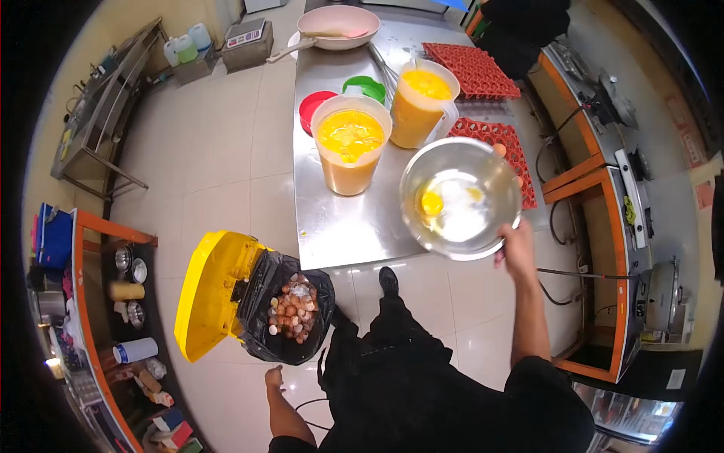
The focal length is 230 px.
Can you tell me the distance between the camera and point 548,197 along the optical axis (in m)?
1.32

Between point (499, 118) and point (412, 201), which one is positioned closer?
point (412, 201)

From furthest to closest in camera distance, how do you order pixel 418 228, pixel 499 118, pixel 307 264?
pixel 499 118
pixel 307 264
pixel 418 228

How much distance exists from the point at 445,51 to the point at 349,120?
1.987ft

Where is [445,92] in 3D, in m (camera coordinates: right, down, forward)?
(0.149, -0.303, 0.447)

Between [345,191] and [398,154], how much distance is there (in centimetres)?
18.5

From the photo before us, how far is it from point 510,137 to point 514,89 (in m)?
0.24

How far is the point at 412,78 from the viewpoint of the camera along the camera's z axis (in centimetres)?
43.8

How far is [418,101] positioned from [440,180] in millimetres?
170

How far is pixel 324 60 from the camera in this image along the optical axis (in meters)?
0.64

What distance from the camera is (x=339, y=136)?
1.286 ft

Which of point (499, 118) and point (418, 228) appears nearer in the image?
point (418, 228)

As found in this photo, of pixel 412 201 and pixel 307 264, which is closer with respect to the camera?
pixel 412 201

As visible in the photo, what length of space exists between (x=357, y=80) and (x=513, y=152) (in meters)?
0.53

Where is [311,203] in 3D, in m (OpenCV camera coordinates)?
(-0.162, -0.055, 0.537)

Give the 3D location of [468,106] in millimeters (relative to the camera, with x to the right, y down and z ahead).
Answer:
(312, -421, 693)

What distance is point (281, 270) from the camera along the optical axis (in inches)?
31.20

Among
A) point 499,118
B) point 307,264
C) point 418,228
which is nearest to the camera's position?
point 418,228

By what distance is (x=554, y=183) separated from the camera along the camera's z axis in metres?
1.41

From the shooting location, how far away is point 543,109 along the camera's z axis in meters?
2.13

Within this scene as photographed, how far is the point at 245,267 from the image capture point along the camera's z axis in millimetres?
752

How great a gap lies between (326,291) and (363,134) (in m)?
0.60

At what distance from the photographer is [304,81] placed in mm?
619
